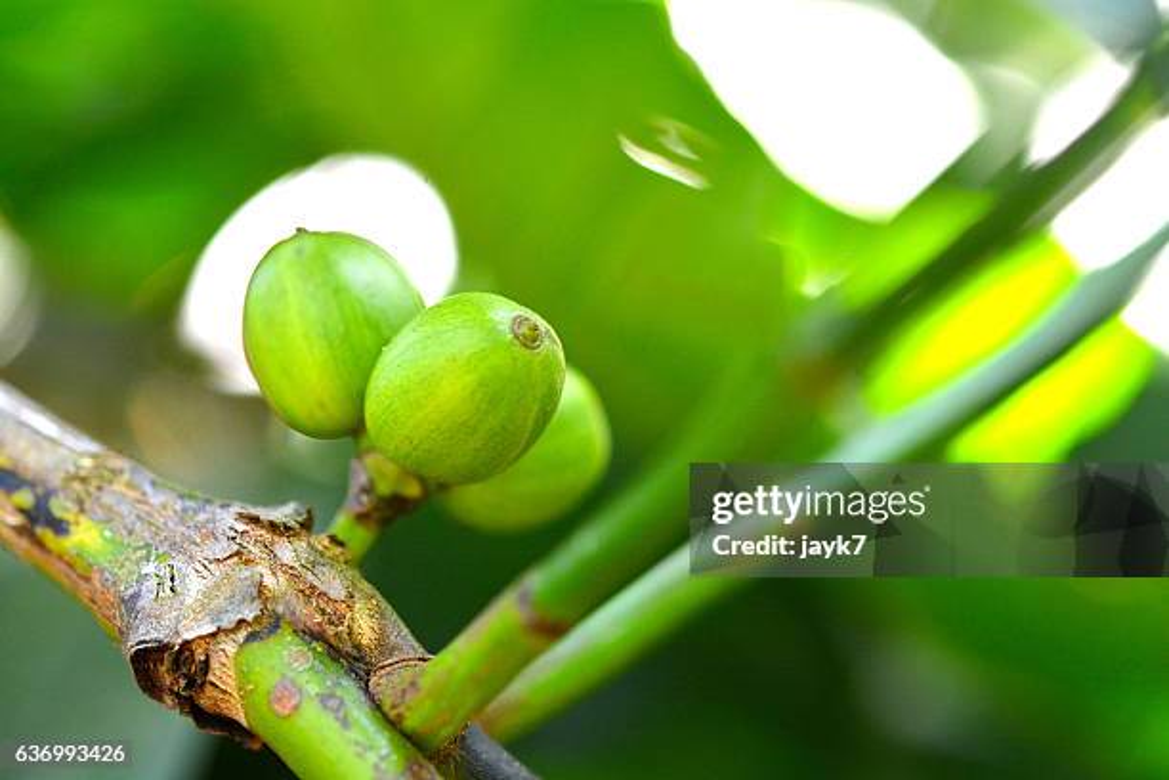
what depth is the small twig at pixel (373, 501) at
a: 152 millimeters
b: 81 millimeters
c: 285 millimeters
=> a
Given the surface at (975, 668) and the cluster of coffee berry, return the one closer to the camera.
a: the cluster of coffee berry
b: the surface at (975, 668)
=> a
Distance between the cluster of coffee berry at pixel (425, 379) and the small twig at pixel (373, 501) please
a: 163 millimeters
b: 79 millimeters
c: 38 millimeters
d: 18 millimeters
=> d
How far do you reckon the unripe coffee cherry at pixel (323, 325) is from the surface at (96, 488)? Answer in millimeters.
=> 23 millimeters
